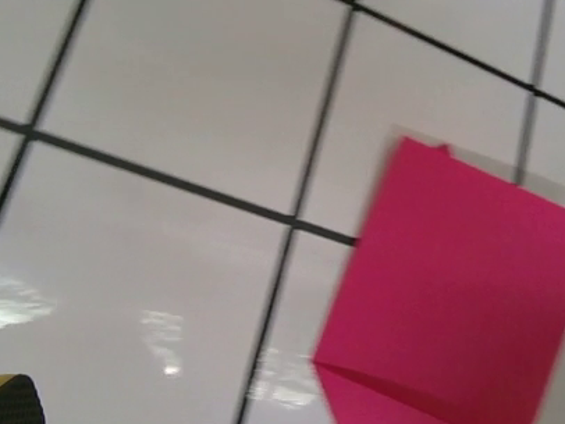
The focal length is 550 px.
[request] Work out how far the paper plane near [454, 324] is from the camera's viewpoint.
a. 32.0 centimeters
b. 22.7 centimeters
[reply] b
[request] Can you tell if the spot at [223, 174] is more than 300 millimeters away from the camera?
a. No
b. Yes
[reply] a
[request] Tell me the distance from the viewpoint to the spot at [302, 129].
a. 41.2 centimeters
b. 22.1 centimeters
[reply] b
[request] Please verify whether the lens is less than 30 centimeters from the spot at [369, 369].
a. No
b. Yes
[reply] b
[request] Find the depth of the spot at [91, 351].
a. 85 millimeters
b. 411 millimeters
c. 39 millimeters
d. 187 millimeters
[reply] d
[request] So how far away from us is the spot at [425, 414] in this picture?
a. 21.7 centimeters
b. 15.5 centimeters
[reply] a
